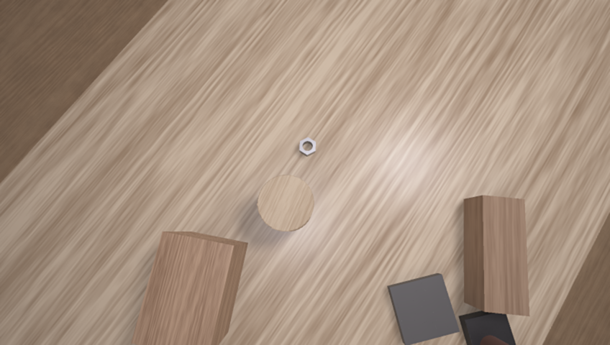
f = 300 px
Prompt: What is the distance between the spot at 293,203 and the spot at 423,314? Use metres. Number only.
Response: 0.16

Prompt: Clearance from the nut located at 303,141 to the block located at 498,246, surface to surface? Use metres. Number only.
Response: 0.16

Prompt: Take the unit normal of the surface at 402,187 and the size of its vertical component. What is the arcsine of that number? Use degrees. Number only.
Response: 90

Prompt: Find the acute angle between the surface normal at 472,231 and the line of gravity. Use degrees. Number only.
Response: 90

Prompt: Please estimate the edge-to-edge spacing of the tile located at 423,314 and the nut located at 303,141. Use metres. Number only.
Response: 0.15

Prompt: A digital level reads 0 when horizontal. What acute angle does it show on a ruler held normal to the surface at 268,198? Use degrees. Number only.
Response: 90

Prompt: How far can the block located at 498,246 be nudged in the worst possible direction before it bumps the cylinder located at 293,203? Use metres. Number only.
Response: 0.15

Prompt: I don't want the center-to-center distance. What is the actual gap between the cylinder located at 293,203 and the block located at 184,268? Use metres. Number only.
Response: 0.03

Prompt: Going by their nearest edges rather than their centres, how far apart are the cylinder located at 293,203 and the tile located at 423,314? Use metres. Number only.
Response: 0.10

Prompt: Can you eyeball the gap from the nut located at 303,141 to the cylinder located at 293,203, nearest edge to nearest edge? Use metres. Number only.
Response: 0.03

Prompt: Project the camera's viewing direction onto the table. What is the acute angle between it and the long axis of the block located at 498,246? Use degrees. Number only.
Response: 6

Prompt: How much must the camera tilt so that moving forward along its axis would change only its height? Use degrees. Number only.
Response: 11

